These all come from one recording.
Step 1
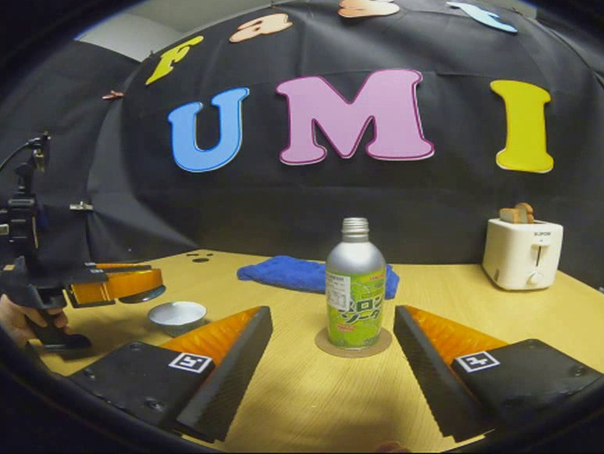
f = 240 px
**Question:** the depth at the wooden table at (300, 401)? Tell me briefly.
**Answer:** Looks like 168 millimeters.

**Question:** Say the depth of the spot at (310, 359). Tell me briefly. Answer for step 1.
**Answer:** About 245 millimeters.

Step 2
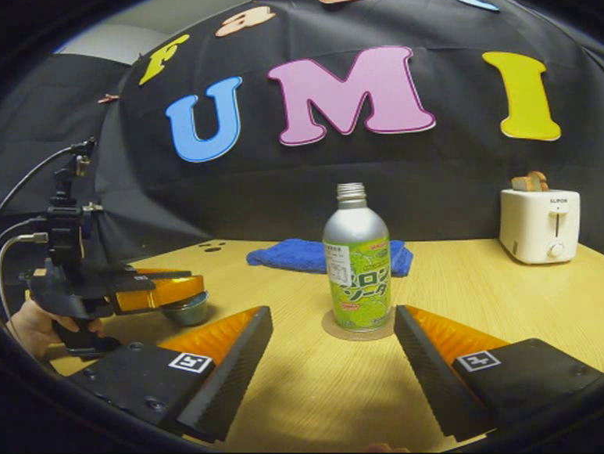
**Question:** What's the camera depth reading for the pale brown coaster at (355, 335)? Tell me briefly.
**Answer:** 234 millimeters from the camera.

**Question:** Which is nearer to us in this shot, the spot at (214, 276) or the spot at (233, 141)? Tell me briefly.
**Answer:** Pretty sure it's the spot at (214, 276).

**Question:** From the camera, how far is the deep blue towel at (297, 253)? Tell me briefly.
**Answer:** Looks like 498 millimeters.

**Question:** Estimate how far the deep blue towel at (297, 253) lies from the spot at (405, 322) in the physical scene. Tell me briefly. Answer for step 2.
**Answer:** approx 390 millimeters

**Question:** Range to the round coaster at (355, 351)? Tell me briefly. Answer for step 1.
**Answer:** I'd estimate 250 millimeters.

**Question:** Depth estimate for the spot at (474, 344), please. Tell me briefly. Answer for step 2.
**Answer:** Approximately 73 millimeters.

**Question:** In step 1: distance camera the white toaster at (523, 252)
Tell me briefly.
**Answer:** Depth: 288 millimeters.

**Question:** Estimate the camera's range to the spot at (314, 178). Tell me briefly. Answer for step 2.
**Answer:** Estimated at 562 millimeters.

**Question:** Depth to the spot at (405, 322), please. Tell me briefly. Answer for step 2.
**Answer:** Somewhere near 113 millimeters.

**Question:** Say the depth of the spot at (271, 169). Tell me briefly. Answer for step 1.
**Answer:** 580 millimeters or so.

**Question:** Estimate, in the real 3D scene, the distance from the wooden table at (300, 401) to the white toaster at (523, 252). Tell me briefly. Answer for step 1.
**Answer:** Approximately 463 millimeters.

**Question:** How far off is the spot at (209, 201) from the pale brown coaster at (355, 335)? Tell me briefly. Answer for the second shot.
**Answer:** About 624 millimeters, straight-line.

